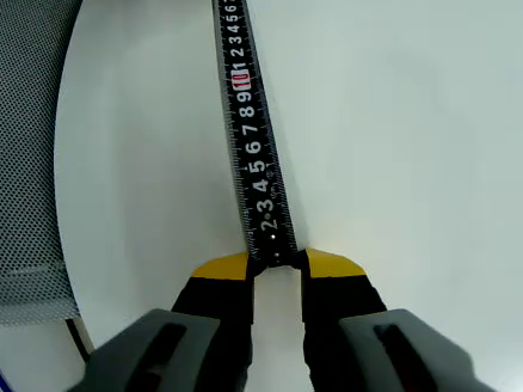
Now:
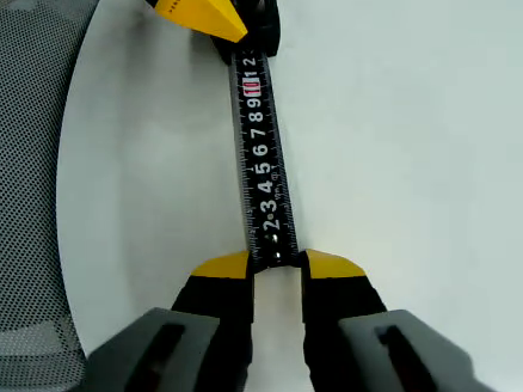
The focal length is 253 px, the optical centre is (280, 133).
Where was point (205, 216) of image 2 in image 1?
[184, 86]
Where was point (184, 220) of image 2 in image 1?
[165, 93]
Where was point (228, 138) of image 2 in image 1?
[206, 27]
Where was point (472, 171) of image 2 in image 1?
[428, 49]
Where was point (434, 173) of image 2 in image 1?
[387, 46]
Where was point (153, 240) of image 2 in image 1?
[137, 117]
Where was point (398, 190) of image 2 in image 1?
[352, 56]
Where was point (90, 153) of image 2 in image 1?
[90, 65]
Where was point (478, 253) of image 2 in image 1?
[449, 124]
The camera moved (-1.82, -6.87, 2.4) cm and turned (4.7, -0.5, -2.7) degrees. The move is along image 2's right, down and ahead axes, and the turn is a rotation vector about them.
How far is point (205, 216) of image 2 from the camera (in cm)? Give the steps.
In image 1: (184, 86)
Lens distortion: too large to triangulate
Depth: about 13.6 cm
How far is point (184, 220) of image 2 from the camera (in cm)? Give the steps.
In image 1: (165, 93)
Lens distortion: too large to triangulate
Depth: about 13.5 cm
